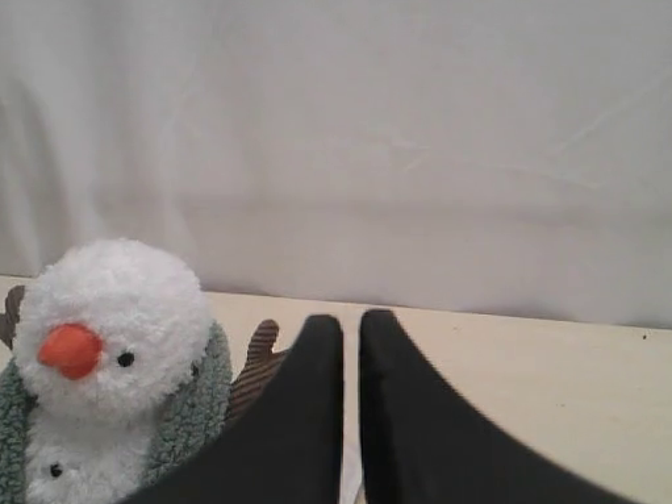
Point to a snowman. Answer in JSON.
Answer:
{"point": [117, 312]}
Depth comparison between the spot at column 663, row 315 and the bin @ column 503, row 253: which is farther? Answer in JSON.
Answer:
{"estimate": null}
